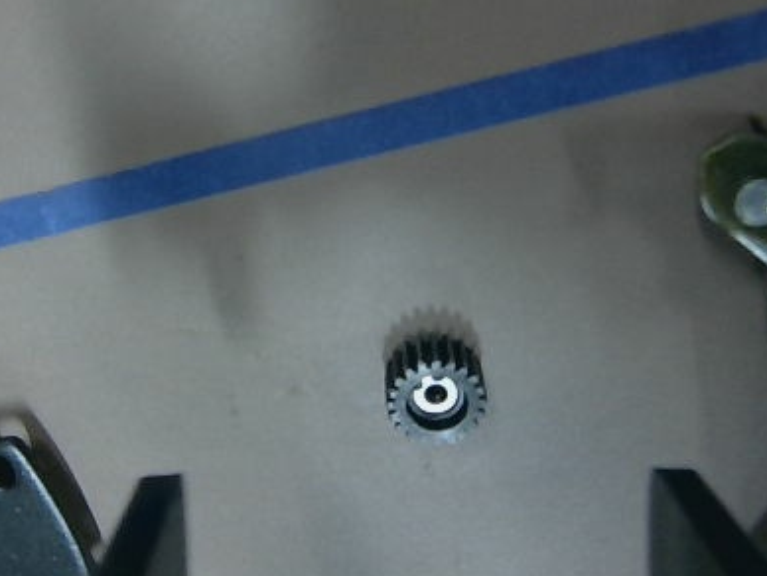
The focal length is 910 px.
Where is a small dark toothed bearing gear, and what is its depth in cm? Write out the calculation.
Position in the image: (436, 389)
Endpoints: (387, 388), (484, 388)
Apparent size = 484 - 387 = 97 px
True size ≈ 2.1 cm
Distance = focal length · true size / apparent size = 910 · 2.1 / 97 = 19.7 cm
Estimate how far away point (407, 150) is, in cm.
18.3
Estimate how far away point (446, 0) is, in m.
0.173
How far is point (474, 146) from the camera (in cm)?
18.2
